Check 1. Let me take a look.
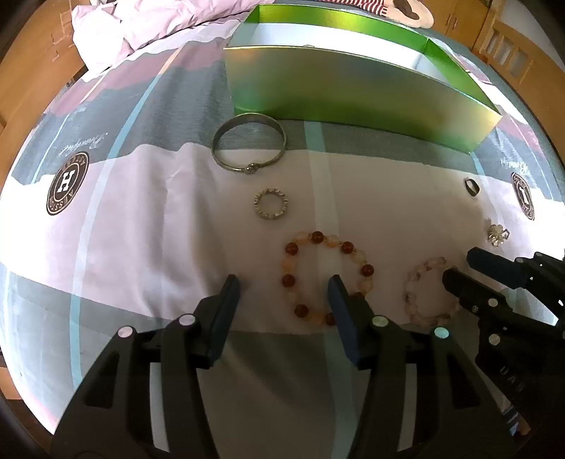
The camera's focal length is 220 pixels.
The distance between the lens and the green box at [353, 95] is 0.147 m.
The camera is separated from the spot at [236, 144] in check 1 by 0.165 m.
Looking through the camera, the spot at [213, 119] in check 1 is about 0.175 m away.
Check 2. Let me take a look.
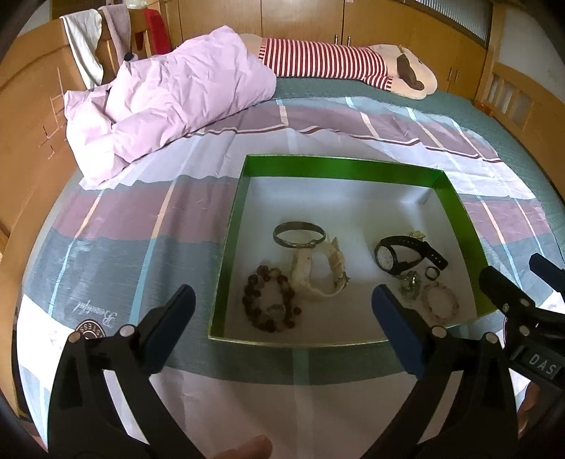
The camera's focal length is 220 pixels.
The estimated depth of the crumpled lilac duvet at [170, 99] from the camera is 0.356 m.
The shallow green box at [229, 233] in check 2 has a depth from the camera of 0.191 m.
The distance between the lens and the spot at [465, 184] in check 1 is 0.164 m.
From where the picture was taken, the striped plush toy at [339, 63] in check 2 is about 0.663 m away.
